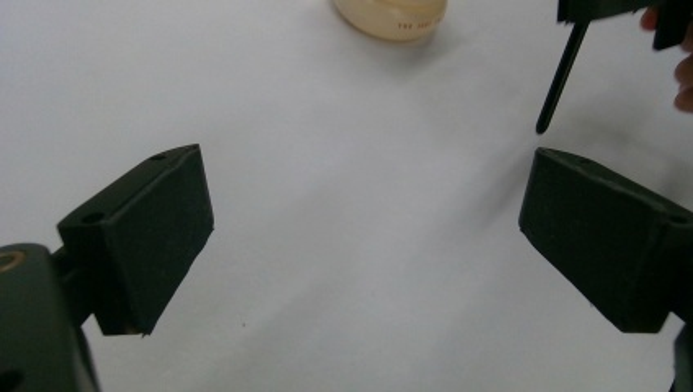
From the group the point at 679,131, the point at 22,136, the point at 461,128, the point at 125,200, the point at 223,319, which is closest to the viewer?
the point at 125,200

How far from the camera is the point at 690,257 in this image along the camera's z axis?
6.0 centimetres

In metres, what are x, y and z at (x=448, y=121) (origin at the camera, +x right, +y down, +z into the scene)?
(0.078, -0.056, 0.267)

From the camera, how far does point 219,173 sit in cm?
20.6

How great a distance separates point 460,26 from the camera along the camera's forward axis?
0.332 meters

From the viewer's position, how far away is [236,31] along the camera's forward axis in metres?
0.269

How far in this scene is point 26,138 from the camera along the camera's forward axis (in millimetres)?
192

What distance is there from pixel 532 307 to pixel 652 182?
17.4 centimetres

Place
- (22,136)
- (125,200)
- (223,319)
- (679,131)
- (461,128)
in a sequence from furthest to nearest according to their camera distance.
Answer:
(679,131) > (461,128) > (22,136) > (223,319) > (125,200)

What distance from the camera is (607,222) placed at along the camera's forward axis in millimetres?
69

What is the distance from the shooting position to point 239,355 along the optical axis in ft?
0.528

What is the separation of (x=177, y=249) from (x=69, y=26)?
25.5 centimetres

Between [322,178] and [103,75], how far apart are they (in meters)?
0.155

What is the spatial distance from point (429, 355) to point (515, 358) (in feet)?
0.163

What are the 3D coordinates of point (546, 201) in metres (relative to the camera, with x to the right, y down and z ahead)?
(0.048, 0.002, 0.084)

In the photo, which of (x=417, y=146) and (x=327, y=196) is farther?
(x=417, y=146)

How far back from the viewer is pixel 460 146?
0.256 metres

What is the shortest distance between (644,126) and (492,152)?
171mm

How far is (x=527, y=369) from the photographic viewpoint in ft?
0.611

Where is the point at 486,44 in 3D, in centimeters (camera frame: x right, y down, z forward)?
(13.1, -14.0, 32.7)

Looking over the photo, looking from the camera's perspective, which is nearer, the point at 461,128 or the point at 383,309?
the point at 383,309

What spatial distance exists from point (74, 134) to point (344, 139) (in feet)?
0.518

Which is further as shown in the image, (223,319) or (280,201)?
(280,201)
